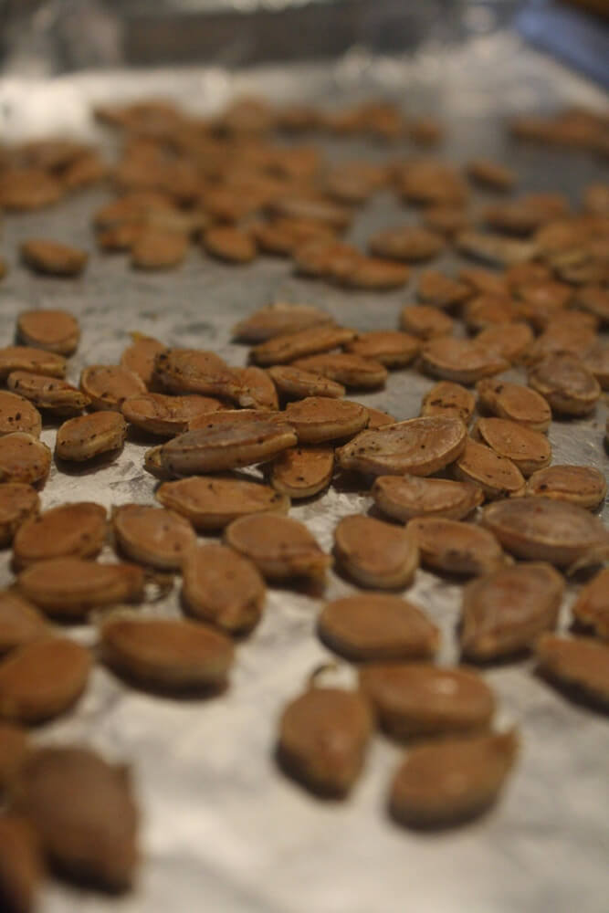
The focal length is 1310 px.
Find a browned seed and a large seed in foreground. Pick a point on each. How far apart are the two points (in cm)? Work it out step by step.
Browned seed: pixel (80, 814), depth ≈ 12.9 cm
Large seed in foreground: pixel (426, 698), depth ≈ 14.2 cm
Gap in the image plane ≈ 3.6 cm
Depth gap = 14.2 - 12.9 = 1.3 cm
Total distance = √(gap in the image plane² + depth gap²) = √(3.6² + 1.3²) = 3.8 cm
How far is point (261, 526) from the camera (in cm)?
16.4
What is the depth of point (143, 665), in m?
0.14
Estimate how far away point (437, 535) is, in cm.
16.5
